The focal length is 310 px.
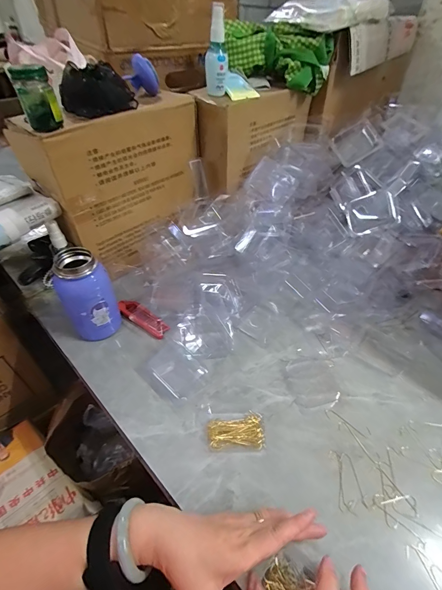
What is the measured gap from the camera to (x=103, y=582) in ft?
0.959

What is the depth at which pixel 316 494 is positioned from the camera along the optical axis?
1.154 ft

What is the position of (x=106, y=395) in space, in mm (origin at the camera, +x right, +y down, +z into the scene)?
(-163, 145, 443)

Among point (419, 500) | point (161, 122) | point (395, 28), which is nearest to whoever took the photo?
point (419, 500)

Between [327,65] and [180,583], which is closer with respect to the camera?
[180,583]

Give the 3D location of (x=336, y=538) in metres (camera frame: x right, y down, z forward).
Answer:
(0.126, 0.265, 0.322)

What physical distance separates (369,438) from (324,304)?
22.5 centimetres

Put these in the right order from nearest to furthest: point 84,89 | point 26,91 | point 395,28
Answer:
point 26,91 < point 84,89 < point 395,28

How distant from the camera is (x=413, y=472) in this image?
0.370m

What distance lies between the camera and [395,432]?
40.6cm

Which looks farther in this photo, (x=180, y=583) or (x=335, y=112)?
(x=335, y=112)

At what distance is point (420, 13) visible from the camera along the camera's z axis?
777 millimetres

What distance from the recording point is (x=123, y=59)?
67.4 cm

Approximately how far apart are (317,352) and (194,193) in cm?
40.9

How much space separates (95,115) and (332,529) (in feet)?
2.085

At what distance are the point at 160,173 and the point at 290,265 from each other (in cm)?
29.7

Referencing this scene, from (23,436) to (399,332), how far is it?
797 millimetres

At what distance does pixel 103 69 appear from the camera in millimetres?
489

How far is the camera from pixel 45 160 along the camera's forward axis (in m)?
0.469

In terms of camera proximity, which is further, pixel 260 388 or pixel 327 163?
pixel 327 163

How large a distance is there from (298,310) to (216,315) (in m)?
0.151

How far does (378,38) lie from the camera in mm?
678

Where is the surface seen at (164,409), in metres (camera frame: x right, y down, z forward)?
(-0.079, 0.162, 0.431)
